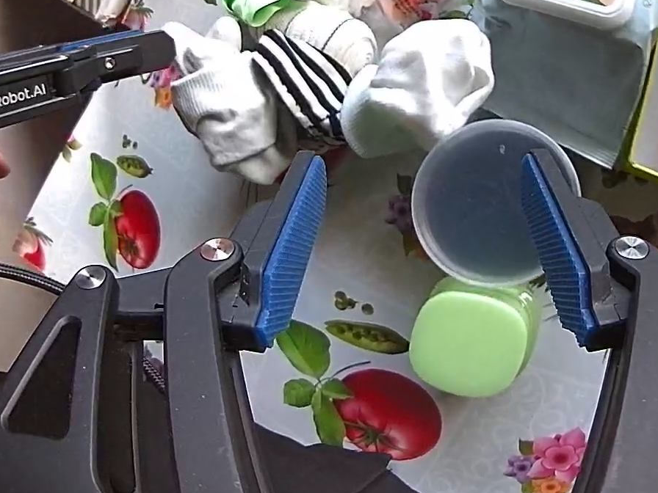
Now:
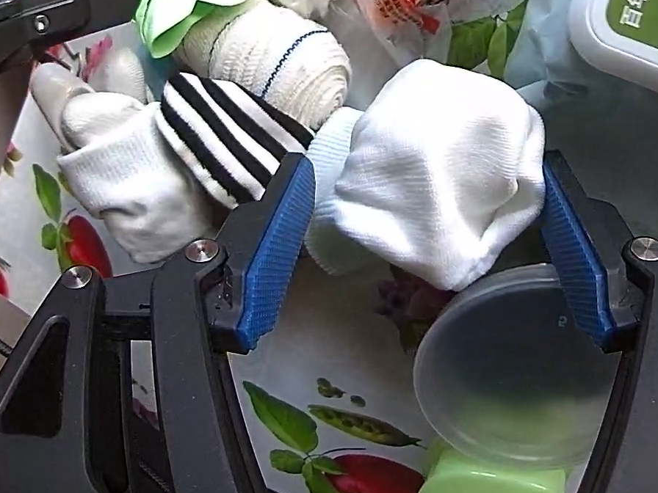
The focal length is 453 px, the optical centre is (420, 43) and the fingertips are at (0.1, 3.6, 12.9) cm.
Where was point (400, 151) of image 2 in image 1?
[409, 53]
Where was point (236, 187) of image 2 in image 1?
[303, 100]
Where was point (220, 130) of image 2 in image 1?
[296, 65]
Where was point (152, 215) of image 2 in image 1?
[239, 120]
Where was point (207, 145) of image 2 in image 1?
[287, 71]
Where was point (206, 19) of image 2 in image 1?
[283, 10]
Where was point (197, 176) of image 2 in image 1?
[277, 92]
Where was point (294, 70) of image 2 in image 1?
[341, 38]
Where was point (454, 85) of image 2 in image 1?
[438, 25]
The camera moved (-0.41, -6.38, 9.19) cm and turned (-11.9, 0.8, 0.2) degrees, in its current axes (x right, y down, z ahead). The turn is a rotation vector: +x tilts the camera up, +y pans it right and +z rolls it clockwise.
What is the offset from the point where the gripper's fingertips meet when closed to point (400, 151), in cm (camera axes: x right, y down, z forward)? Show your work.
Same point in image 1: (409, 53)
Lens distortion: small
Corrected for the turn = (409, 53) rotated by (11.9, -0.8, -0.2) degrees = (402, -42)
Disparity in y = -42 - 151 = -193 px
Pixels from centre = -42 - 43 = -85 px
Depth = (focal length * move down - pixels from centre * move ahead) / disparity = (453 * (-6.38) - (-85) * 9.19) / (-193) = (-2890.14 - (-781.15)) / (-193) = -2108.99 / (-193) = 10.9 cm
Right of the camera = (x - centre x) * depth / focal length = (400 - 420) * 10.9 / 453 = -0.5 cm
Down from the camera = (y - centre y) * depth / focal length = (151 - 43) * 10.9 / 453 = 2.6 cm
Offset = (right, down, depth) - fingertips = (-0.5, 2.6, 10.9) - (0.1, 3.6, 12.9) = (-0.6, -1.0, -2.0) cm
Between the fingers? maybe
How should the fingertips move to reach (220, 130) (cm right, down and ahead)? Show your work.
Same point in image 1: (296, 65)
Lens distortion: noticeable, but triangulation still works here
Corrected for the turn = (296, 65) rotated by (11.9, -0.8, -0.2) degrees = (288, -29)
Disparity in y = -29 - 130 = -159 px
Pixels from centre = -29 - 43 = -72 px
Depth = (focal length * move down - pixels from centre * move ahead) / disparity = (453 * (-6.38) - (-72) * 9.19) / (-159) = (-2890.14 - (-661.68)) / (-159) = -2228.46 / (-159) = 14.0 cm
Right of the camera ≈ -6.7 cm
Down from the camera ≈ 2.9 cm
Offset = (right, down, depth) - fingertips = (-6.7, 2.9, 14.0) - (0.1, 3.6, 12.9) = (-6.8, -0.7, 1.1) cm
Between the fingers? no
